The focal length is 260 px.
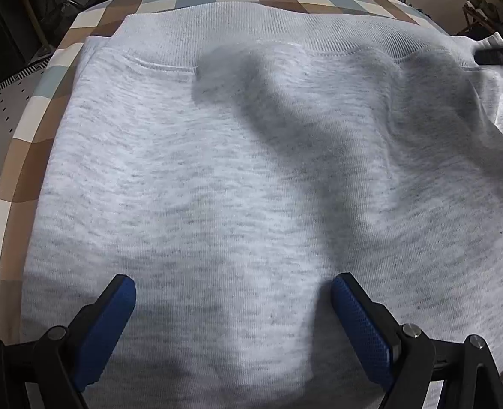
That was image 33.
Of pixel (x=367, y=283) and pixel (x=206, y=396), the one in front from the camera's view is pixel (x=206, y=396).
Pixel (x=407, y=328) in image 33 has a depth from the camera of 3 inches.
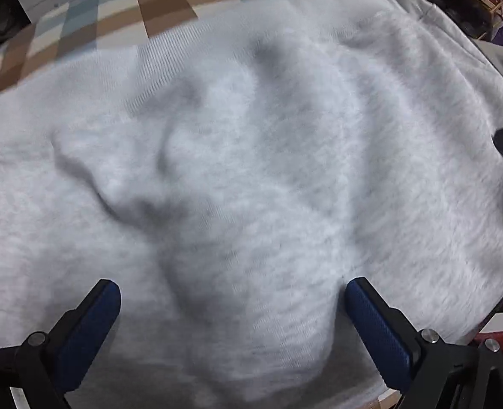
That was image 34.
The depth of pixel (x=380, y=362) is 3 inches.
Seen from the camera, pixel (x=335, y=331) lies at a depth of 4 inches.
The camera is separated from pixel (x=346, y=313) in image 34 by 4 inches.
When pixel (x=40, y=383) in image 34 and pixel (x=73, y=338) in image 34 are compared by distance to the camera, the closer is pixel (x=40, y=383) in image 34.
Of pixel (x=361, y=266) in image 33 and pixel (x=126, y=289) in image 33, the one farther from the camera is pixel (x=361, y=266) in image 33.
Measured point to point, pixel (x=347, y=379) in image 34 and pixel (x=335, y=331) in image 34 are 1 inch apart.
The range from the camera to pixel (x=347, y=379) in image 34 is 4 inches.
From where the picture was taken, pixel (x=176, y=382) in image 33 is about 3 inches away.
